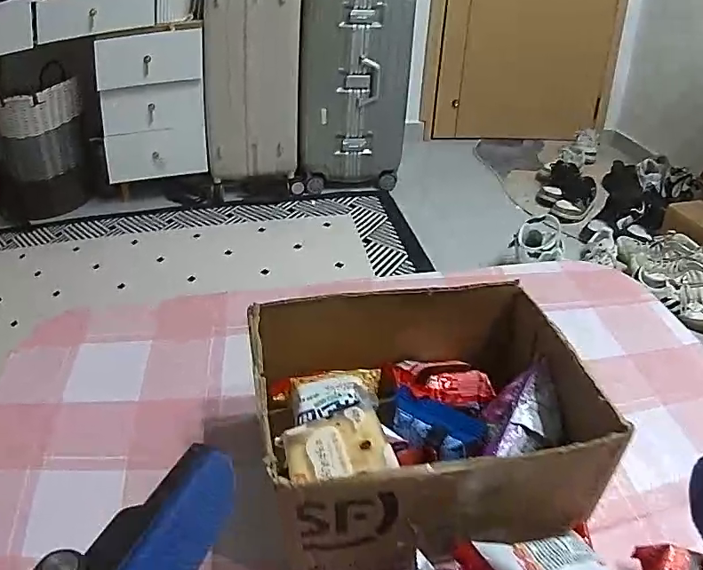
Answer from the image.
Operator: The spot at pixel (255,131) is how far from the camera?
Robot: 7.2 ft.
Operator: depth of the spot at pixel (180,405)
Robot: 1.6 ft.
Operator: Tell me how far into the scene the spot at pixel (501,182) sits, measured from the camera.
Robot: 8.3 ft.
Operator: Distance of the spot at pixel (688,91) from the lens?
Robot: 8.8 ft.
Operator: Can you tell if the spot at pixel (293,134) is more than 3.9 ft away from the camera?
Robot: Yes.
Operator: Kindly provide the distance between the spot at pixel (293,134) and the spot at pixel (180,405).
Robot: 6.2 ft.
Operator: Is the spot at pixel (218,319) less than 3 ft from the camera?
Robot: Yes.
